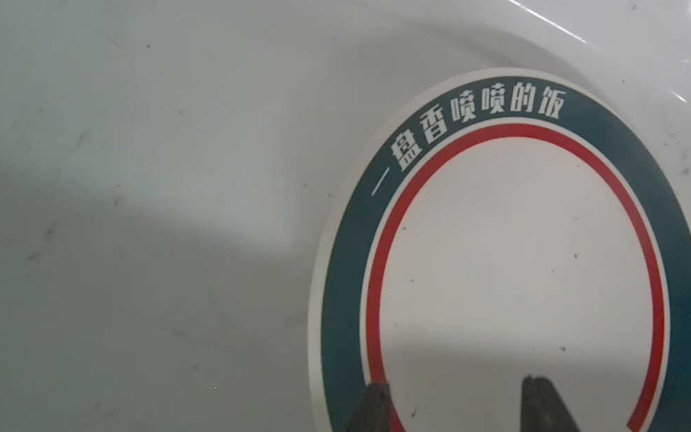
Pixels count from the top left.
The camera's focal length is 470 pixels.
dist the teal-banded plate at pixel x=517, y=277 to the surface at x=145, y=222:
14 cm
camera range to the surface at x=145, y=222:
18 cm
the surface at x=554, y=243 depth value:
19 cm
